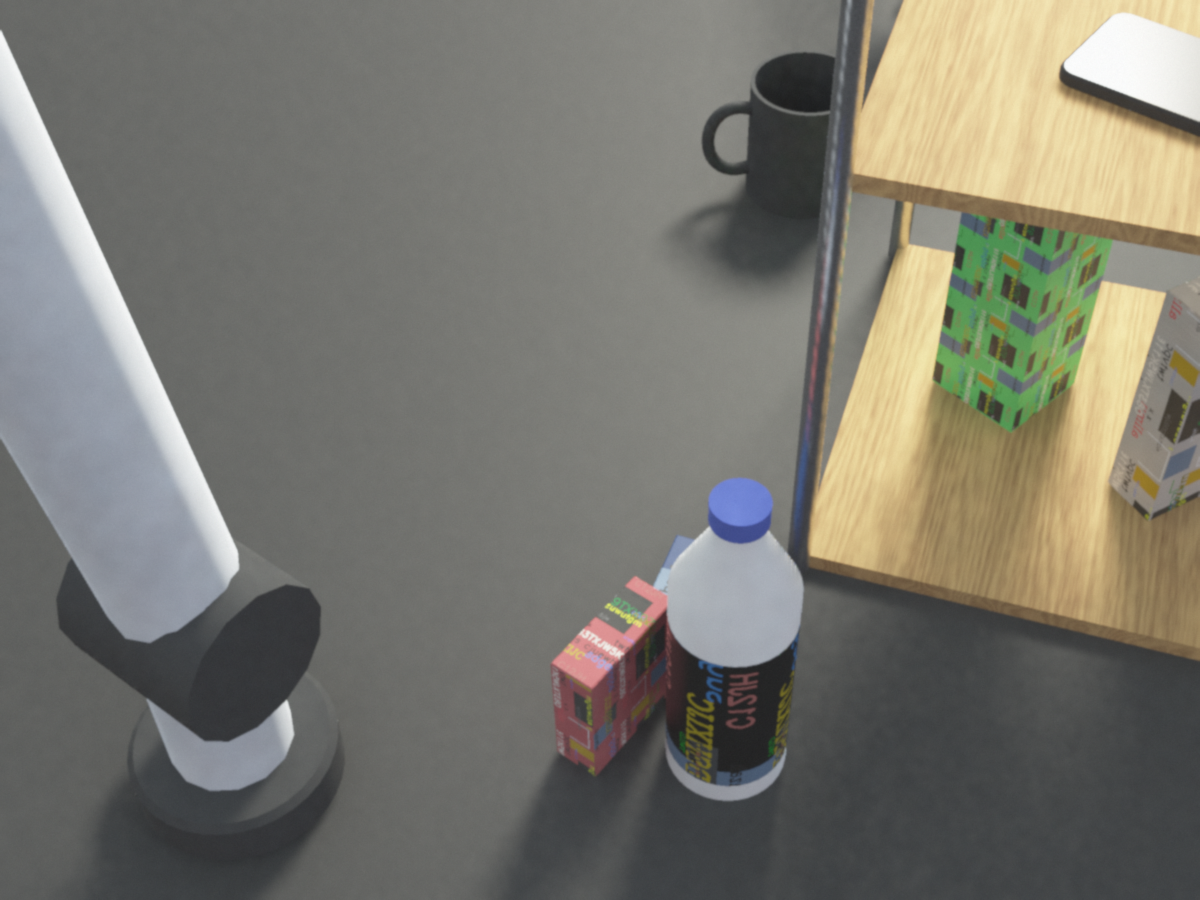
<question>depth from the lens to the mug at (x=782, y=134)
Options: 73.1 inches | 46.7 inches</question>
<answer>46.7 inches</answer>
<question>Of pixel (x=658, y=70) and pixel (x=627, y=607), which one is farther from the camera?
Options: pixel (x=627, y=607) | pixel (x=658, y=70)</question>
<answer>pixel (x=658, y=70)</answer>
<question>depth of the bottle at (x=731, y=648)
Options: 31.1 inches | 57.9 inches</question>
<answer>31.1 inches</answer>
